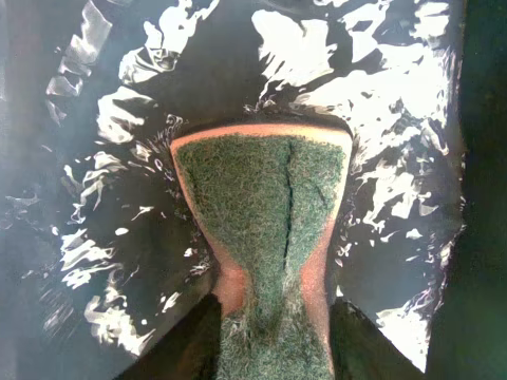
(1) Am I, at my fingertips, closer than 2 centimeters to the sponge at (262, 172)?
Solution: nope
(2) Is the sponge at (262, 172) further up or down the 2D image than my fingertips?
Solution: up
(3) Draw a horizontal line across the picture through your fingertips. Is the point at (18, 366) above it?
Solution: nope
